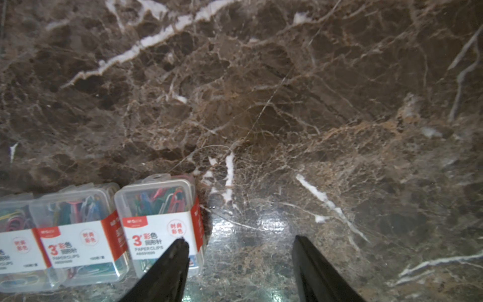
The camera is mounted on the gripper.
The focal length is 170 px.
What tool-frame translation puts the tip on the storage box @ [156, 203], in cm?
left: 5.9, up: 0.5, forward: 2.6
